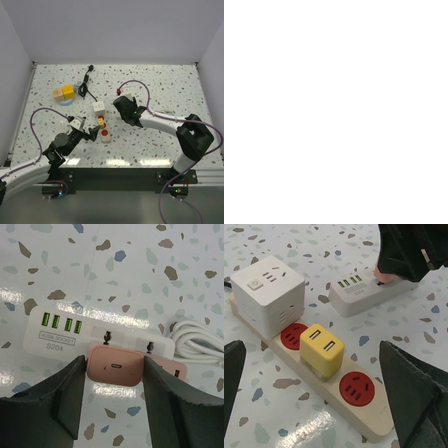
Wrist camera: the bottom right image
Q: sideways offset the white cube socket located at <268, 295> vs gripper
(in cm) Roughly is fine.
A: Roughly 5 centimeters left for the white cube socket located at <268, 295>.
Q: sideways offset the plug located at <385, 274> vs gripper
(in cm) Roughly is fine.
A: Roughly 9 centimeters right for the plug located at <385, 274>.
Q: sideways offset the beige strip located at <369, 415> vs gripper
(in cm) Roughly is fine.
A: Roughly 5 centimeters right for the beige strip located at <369, 415>.
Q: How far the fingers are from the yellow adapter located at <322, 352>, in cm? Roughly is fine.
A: My estimate: 7 centimeters.
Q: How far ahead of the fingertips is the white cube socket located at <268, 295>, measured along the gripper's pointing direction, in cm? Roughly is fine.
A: 8 centimeters forward.
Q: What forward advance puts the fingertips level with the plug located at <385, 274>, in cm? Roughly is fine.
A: 16 centimeters in the pointing direction.
